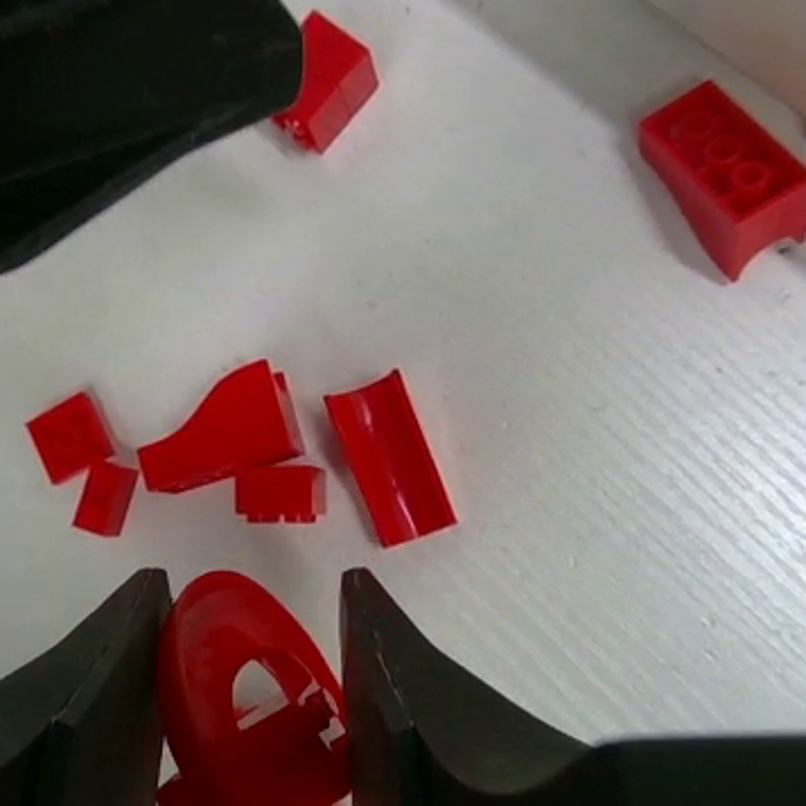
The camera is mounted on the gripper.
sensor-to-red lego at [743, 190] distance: 6.3 inches.
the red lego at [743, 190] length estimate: 1.3 inches.
